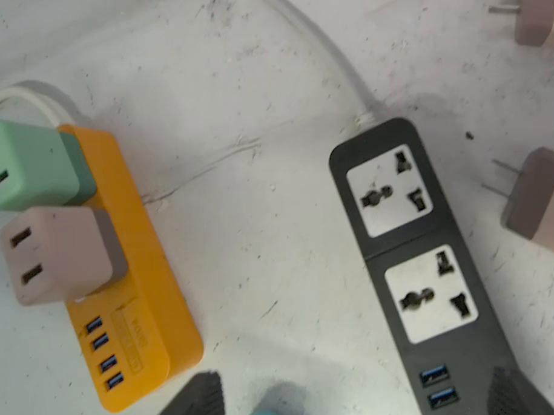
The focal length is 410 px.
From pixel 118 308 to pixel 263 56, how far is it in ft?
0.530

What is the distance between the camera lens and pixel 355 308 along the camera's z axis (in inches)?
9.21

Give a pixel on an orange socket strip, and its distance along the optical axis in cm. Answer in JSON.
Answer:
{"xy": [148, 310], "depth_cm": 24.9}

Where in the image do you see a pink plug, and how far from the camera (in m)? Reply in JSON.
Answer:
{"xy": [60, 255], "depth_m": 0.220}

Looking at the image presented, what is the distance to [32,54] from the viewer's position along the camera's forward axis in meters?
0.335

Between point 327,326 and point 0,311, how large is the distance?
23.7cm

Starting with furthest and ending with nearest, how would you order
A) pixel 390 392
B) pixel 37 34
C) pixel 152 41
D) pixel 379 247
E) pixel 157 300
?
1. pixel 37 34
2. pixel 152 41
3. pixel 157 300
4. pixel 390 392
5. pixel 379 247

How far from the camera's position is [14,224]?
0.225 m

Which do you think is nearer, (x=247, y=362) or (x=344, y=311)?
(x=344, y=311)

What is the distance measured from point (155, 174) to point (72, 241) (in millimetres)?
73

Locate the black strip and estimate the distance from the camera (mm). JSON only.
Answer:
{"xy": [420, 276], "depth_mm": 191}

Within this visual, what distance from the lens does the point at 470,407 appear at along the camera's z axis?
7.16 inches

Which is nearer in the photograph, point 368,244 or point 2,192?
point 368,244

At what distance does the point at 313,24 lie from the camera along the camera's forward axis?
24.6 cm

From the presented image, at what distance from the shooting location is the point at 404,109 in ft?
0.733

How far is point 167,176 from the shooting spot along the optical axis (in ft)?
0.934

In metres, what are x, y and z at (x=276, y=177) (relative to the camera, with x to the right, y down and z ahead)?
(0.002, -0.018, 0.254)

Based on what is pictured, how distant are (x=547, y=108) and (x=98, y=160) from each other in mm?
265

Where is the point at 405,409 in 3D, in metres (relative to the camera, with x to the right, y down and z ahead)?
(0.070, 0.100, 0.222)

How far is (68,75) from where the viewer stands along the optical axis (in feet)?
1.055
